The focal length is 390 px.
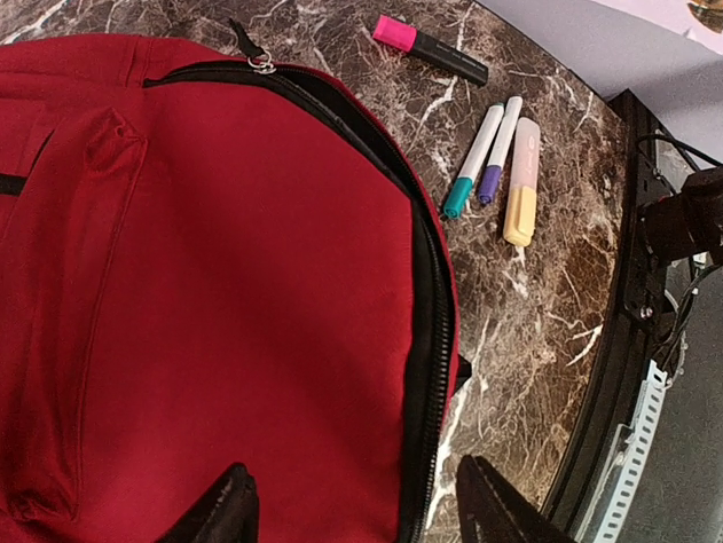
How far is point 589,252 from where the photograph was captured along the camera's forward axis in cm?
30.9

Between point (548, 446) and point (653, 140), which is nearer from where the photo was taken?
point (548, 446)

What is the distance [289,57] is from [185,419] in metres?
0.25

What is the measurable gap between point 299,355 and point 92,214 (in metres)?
0.14

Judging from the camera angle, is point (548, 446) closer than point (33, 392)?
No

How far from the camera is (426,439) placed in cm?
10.0

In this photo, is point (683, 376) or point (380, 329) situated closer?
point (380, 329)

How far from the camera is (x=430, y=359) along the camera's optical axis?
103mm

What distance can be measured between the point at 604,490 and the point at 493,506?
31.3 centimetres

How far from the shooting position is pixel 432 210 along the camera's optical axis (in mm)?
139

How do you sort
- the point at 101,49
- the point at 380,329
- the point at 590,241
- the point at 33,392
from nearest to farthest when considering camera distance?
the point at 380,329
the point at 33,392
the point at 101,49
the point at 590,241

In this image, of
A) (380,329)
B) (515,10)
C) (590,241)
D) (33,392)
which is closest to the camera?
(380,329)

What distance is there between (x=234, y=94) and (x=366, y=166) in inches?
3.44

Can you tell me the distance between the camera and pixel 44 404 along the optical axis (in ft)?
0.45

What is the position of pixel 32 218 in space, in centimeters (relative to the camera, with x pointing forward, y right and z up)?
(13.7, -15.3, 2.5)

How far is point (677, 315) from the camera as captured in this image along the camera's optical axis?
337 mm

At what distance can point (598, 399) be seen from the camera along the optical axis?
283mm

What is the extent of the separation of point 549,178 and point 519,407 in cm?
19.4

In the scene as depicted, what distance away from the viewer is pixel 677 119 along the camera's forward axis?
0.40 metres

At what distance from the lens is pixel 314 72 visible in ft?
0.57

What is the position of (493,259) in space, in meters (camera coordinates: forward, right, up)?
(0.275, 0.096, 0.009)

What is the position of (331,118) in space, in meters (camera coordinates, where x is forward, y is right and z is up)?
(0.159, -0.012, 0.065)

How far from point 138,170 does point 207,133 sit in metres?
0.06
